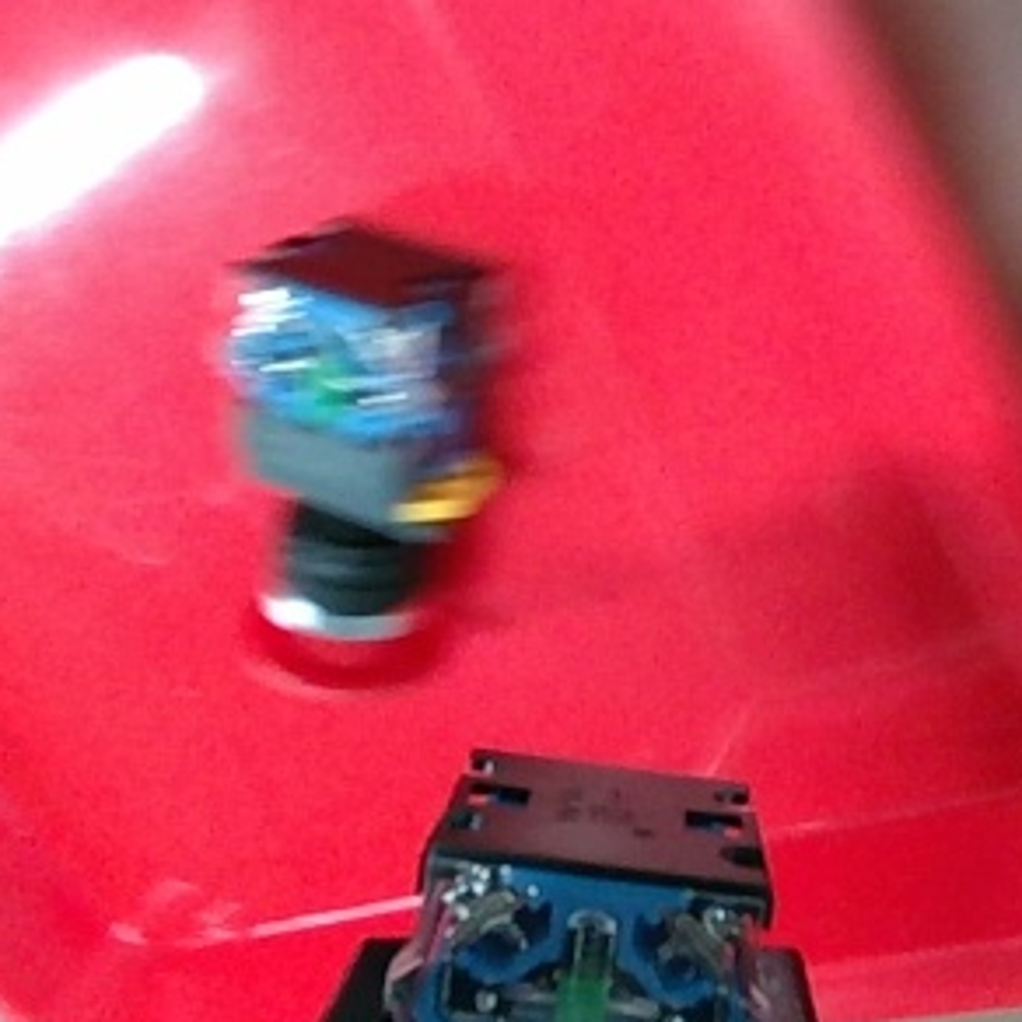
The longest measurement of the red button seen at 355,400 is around 7.3 centimeters.
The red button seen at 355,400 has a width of 4.0 centimeters.
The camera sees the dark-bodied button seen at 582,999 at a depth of 12.5 centimeters.
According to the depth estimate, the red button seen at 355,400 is 21.2 centimeters from the camera.
